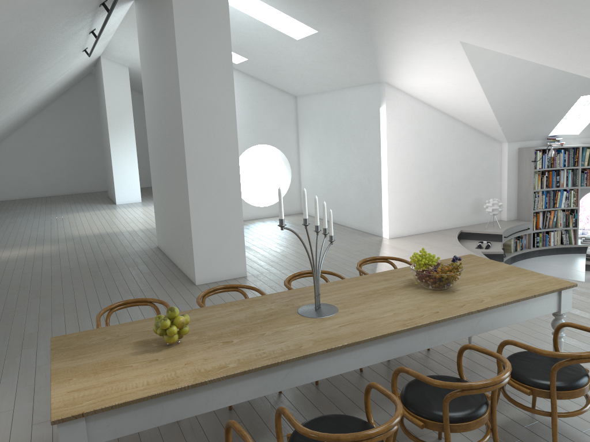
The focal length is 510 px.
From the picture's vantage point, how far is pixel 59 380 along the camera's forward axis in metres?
2.54

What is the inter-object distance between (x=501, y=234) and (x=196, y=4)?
6144 mm

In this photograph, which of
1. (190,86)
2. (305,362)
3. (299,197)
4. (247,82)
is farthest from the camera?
(299,197)

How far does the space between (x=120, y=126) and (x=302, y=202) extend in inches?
245

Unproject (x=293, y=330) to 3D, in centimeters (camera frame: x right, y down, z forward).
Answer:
(-1, 74, 300)

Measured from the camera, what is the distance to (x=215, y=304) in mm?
5887

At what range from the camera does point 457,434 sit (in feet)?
10.6

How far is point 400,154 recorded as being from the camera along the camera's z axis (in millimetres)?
8596

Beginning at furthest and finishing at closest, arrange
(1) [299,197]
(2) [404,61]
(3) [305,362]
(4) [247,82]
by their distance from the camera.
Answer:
(1) [299,197] → (4) [247,82] → (2) [404,61] → (3) [305,362]

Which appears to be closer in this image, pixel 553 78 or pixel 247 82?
pixel 553 78

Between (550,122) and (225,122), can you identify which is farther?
(550,122)

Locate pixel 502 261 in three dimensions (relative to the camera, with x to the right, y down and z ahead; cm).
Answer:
(333, 90, 820)

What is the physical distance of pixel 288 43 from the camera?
26.2 ft

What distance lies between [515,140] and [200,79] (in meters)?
6.13

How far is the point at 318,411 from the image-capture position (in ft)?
11.7

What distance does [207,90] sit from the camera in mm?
6403

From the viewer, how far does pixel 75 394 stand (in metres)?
2.39

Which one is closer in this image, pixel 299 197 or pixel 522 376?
pixel 522 376

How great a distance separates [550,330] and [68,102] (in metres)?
16.9

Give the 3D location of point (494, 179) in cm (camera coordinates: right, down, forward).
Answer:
(375, -49, 959)

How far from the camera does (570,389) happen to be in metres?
2.85

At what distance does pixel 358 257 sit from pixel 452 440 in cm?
447

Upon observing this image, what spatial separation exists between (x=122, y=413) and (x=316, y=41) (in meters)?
6.26
